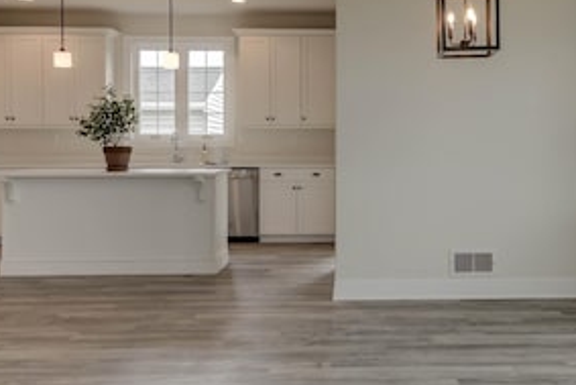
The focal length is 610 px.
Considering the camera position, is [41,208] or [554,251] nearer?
[554,251]

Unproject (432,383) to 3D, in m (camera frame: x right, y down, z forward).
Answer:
(0.67, 0.86, 2.80)

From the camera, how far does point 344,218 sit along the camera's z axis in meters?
4.33

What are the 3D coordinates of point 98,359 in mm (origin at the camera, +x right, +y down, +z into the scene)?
(-941, 837, 3344)

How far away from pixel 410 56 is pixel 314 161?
134 inches

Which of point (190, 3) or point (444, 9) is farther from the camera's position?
point (190, 3)

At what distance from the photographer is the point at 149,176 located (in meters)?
5.37

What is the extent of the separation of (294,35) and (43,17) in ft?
9.79

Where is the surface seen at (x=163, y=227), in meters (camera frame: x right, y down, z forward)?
(-1.04, 0.28, 5.49)

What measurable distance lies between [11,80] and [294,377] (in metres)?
5.78

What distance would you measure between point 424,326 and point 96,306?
88.1 inches

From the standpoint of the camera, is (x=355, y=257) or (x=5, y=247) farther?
(x=5, y=247)

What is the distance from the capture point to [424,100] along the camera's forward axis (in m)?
4.22

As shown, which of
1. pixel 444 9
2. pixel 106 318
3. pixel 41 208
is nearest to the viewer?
pixel 444 9

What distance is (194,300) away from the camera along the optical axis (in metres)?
4.52

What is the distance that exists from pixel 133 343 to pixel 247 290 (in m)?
1.32

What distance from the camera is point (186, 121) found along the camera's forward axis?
7724 mm

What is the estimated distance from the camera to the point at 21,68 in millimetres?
7287

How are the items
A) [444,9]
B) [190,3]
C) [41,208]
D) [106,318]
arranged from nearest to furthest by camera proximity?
[444,9], [106,318], [41,208], [190,3]

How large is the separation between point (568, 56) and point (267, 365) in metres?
2.93

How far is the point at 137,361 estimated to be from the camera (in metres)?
3.28

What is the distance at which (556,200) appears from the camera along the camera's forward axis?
417cm

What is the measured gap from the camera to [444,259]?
14.1 ft
